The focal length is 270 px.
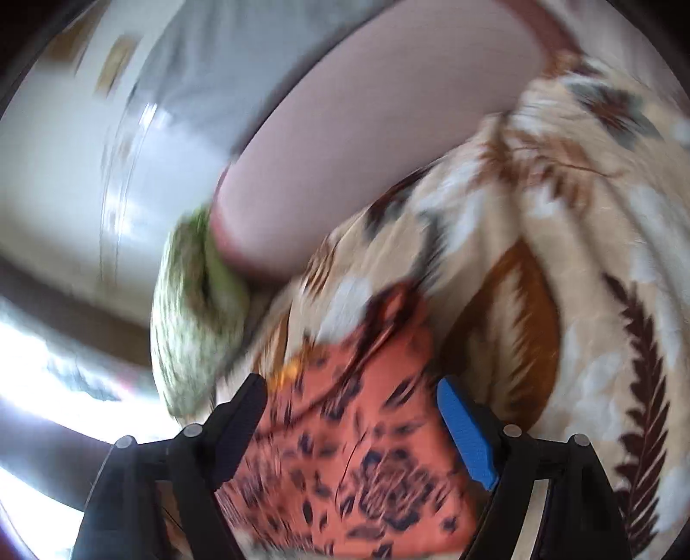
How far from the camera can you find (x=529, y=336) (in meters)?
0.16

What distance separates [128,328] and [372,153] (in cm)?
126.9

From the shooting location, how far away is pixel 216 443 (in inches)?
2.53

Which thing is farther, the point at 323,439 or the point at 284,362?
the point at 284,362

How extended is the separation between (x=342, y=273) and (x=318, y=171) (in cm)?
15.4

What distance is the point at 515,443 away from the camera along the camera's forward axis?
61 millimetres

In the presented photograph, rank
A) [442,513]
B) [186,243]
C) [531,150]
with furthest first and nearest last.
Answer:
[186,243] > [531,150] > [442,513]

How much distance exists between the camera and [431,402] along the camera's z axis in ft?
0.54

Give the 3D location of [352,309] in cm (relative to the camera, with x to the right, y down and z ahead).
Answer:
(0.4, 0.8, 31.5)

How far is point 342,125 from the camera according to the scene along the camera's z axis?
0.973ft

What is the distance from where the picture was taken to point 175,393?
0.55m

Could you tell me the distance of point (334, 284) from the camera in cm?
35.9

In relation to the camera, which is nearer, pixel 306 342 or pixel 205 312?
pixel 306 342

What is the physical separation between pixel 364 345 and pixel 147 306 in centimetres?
128.5

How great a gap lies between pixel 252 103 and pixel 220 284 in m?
0.36

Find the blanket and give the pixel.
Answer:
(582,279)

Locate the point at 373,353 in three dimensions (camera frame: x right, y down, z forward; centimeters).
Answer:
(2.0, 4.2, 21.7)

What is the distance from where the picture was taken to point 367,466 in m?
0.18
